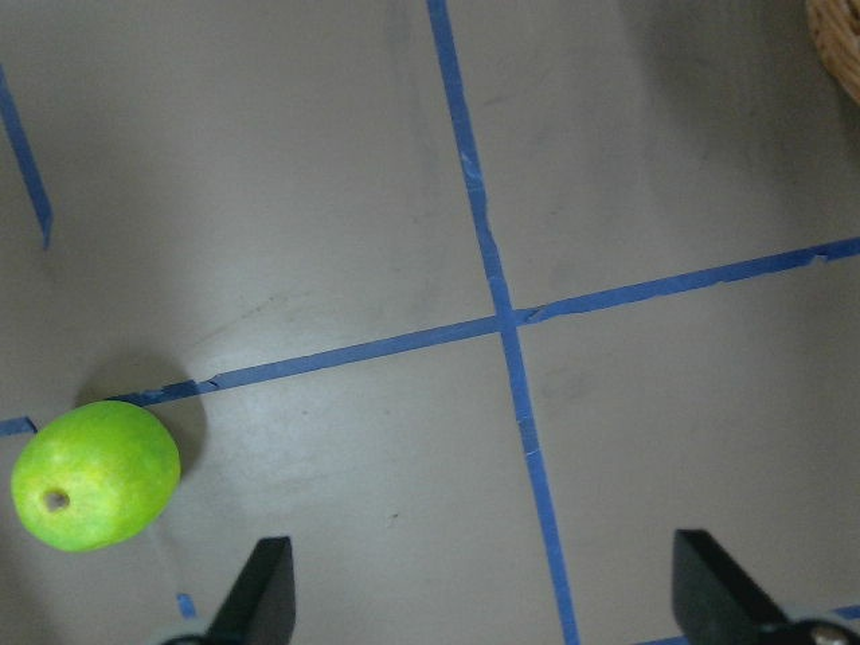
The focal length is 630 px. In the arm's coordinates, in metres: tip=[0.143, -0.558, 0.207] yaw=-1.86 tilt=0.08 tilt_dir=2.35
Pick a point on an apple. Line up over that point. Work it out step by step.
Apple: at (97, 476)
Spot straight below the gripper: (467, 356)
Offset right in the image ≈ -0.196 m
Offset up in the image ≈ -0.048 m
Image right, in the arm's axes = (cos(yaw), sin(yaw)) = (cos(-1.86), sin(-1.86)) = (-0.285, -0.958)
Image up, in the arm's axes = (-sin(yaw), cos(yaw)) = (0.958, -0.285)
Move = offset right × image right + offset up × image up = -0.196 × (-0.285, -0.958) + (-0.048) × (0.958, -0.285) = (0.010, 0.201) m
Goal = tip + move = (0.143, -0.558) + (0.010, 0.201) = (0.153, -0.357) m
Distance to move = √(0.010² + 0.201²) = 0.201 m
Lined up before the move (within 0.02 m)? 0.201 ≥ 0.02, so no
